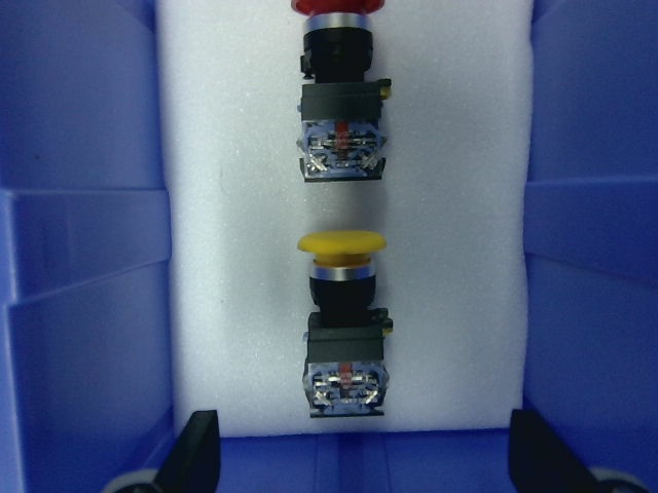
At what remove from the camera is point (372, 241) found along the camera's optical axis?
21.4 centimetres

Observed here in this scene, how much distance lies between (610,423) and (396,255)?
0.354 ft

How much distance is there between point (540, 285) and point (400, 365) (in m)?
0.075

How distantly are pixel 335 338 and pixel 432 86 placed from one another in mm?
122

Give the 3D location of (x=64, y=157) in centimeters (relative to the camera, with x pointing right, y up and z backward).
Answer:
(-8.4, 2.9, -15.0)

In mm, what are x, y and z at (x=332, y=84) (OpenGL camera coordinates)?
(0, 66, -191)

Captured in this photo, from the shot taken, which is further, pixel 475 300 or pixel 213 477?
pixel 475 300

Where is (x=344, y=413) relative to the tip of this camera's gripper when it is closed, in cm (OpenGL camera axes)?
(-0.7, -1.4, -4.6)

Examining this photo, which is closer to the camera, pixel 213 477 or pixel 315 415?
pixel 213 477

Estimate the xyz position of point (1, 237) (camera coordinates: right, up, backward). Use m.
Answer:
(-0.086, 0.003, -0.123)

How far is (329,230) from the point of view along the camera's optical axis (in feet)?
0.746

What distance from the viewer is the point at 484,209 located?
0.224 metres

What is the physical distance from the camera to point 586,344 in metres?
0.178

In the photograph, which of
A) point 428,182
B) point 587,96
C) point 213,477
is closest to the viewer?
point 213,477

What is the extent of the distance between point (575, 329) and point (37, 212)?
0.621ft

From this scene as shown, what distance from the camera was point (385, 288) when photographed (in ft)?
0.755

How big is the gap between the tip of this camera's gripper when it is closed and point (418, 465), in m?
0.072

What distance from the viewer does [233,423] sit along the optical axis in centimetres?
23.6

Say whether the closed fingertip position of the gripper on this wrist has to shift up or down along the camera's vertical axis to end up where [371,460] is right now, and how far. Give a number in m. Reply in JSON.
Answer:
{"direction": "down", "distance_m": 0.040}

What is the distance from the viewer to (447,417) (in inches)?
9.22

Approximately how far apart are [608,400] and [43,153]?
0.198 m

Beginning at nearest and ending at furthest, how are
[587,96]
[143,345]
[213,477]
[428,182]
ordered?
[213,477] → [587,96] → [143,345] → [428,182]

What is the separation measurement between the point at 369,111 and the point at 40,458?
0.162 meters

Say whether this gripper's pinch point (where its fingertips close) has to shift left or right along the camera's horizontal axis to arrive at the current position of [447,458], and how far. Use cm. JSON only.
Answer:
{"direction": "right", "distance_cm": 4.1}

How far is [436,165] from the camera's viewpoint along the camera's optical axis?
22.3 centimetres

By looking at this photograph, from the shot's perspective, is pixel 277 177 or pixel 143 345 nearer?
pixel 143 345

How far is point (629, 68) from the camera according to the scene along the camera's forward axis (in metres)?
0.150
